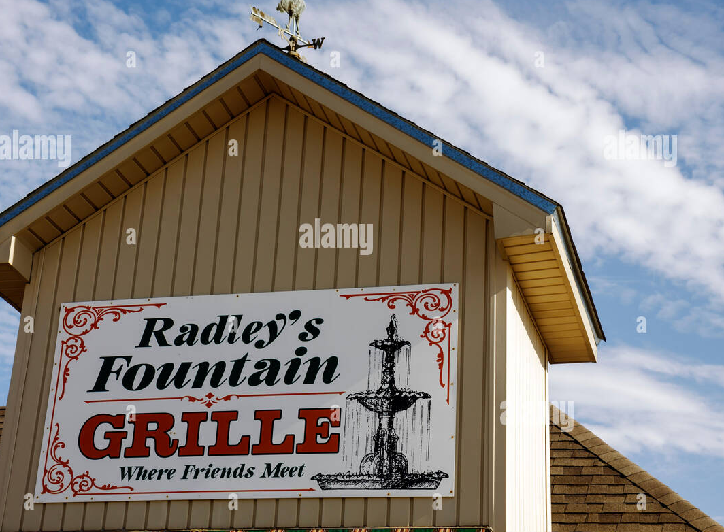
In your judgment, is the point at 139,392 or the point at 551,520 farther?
the point at 551,520

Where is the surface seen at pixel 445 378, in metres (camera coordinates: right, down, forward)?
(0.81, 1.10, 10.41)

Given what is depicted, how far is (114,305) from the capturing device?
11.6 metres

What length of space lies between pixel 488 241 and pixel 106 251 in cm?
430

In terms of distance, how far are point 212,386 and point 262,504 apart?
4.43ft

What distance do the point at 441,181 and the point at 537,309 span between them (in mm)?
2061

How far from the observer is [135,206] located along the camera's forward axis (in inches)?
477

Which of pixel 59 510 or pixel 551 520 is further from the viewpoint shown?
pixel 551 520

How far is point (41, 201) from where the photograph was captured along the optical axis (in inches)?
465

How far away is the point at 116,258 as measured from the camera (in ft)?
39.0

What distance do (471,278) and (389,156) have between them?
1664mm

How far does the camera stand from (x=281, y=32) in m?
12.9

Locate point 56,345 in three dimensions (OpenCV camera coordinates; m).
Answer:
(-3.32, 0.86, 11.53)

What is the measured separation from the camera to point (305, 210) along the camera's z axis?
1150 centimetres

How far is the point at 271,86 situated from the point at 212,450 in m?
4.17

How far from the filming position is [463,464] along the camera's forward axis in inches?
397

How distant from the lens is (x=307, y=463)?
1040 cm

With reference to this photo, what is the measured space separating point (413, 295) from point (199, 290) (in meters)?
2.35

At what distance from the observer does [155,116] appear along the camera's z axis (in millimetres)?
11850

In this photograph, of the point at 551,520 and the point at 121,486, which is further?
the point at 551,520

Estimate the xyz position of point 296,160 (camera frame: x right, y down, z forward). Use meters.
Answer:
(-0.73, -1.17, 11.82)
